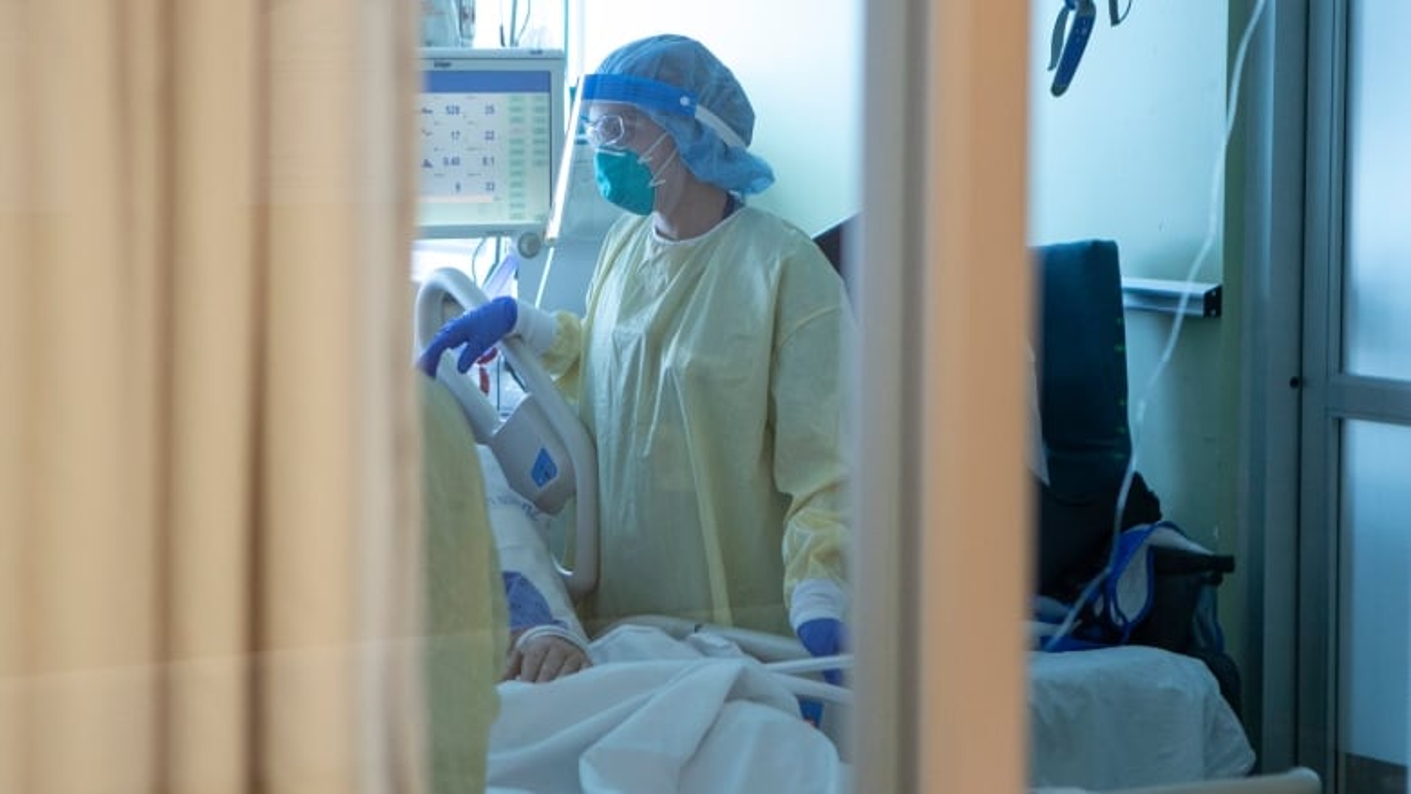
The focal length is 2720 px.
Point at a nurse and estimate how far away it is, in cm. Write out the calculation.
Location: (697, 366)
Opposite edges: (643, 40), (746, 626)
Size in pixels = √((746 - 643)² + (626 - 40)²) = 595 px
Physical size ≈ 94.0 cm
Depth = focal length · physical size / size in pixels = 2720 · 94.0 / 595 = 429.7 cm
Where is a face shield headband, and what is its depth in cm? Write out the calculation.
Location: (657, 100)
Opposite edges: (585, 76), (746, 145)
Size in pixels = √((746 - 585)² + (145 - 76)²) = 175 px
Physical size ≈ 27.7 cm
Depth = focal length · physical size / size in pixels = 2720 · 27.7 / 175 = 430.5 cm
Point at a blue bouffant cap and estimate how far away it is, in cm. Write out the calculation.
Location: (688, 107)
Opposite edges: (619, 47), (773, 181)
Size in pixels = √((773 - 619)² + (181 - 47)²) = 204 px
Physical size ≈ 32.9 cm
Depth = focal length · physical size / size in pixels = 2720 · 32.9 / 204 = 438.7 cm
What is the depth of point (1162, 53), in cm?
591.7
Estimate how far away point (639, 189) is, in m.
4.41
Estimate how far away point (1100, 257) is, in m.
5.67
